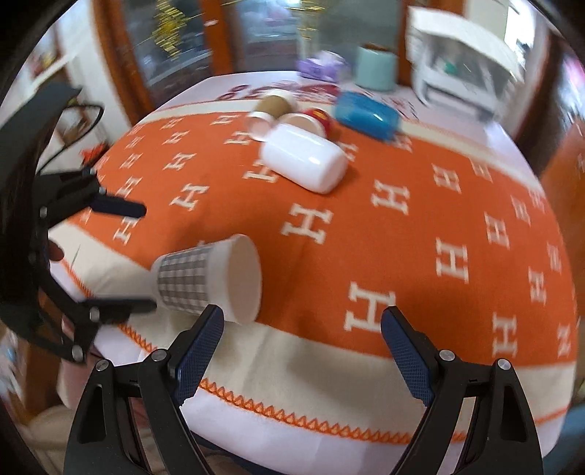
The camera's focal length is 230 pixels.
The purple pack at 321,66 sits 47.7 cm from the camera.
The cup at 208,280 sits 14.3 cm from the camera.
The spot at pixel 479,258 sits 21.3 cm from the camera.
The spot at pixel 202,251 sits 15.6 cm from the camera.
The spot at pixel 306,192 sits 26.9 cm from the camera.
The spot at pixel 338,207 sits 25.6 cm from the camera.
